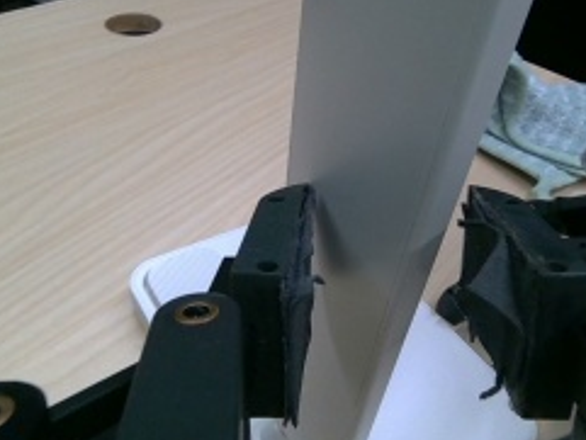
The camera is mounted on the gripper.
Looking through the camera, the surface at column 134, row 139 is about 368 mm away.
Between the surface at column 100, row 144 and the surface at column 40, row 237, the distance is 86 mm.
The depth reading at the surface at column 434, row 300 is 284 mm.
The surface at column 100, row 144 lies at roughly 361 mm from the camera.
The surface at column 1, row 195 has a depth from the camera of 319 mm.
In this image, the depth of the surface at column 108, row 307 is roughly 268 mm.
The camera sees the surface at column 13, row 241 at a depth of 295 mm.
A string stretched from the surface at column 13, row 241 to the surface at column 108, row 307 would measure 71 mm.
